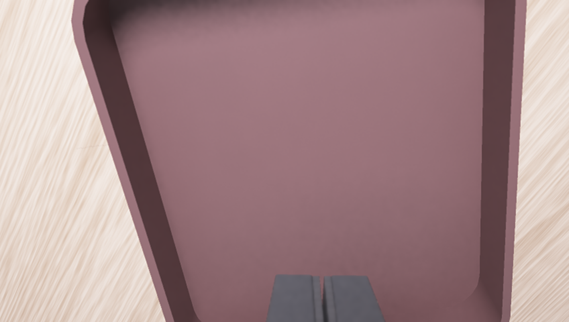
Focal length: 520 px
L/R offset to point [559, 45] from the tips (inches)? Something like 4.1 inches right.
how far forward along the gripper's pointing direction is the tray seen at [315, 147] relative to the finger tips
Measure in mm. Around 112 millimeters forward.
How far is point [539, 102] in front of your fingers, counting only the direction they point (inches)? Roughly 4.6 inches ahead of the tips.
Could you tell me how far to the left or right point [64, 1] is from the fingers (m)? Looks like 0.096 meters left.
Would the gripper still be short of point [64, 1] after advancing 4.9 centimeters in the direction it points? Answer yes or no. yes
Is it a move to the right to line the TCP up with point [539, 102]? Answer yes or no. yes
